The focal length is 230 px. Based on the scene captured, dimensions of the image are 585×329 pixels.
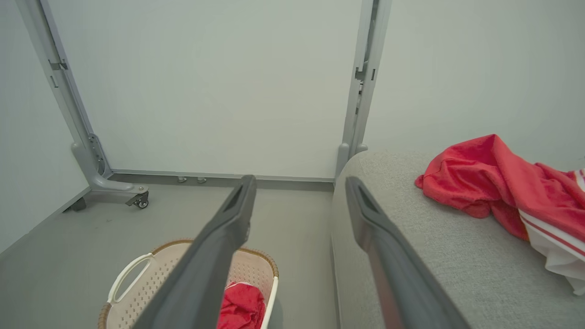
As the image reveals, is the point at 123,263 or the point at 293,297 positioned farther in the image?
the point at 123,263

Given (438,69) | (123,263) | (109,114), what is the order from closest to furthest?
(123,263) → (438,69) → (109,114)

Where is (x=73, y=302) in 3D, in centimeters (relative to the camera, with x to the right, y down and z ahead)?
(-53.6, 34.0, 52.0)

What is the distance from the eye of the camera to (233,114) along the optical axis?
2.573ft

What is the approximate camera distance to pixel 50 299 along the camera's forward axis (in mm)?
521

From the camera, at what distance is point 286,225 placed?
2.521ft

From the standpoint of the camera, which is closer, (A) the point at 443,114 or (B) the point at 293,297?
(B) the point at 293,297

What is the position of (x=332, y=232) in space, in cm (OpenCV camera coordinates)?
(10.2, 16.9, 55.4)

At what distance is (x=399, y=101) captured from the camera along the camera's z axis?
745 millimetres

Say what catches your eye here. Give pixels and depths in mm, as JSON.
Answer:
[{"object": "seat", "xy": [434, 255], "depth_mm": 270}, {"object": "basket", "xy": [137, 287], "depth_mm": 443}, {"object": "garments", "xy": [242, 306], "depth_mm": 449}]

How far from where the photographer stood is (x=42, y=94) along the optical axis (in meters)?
0.608

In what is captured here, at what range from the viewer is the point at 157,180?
983 millimetres

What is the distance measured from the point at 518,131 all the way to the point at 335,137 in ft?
2.157

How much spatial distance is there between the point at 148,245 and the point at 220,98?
0.522 m

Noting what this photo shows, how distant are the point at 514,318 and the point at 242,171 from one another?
31.97 inches

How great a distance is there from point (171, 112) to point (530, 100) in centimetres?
124.0

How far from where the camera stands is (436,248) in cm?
27.8

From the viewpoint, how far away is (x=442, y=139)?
2.631 feet
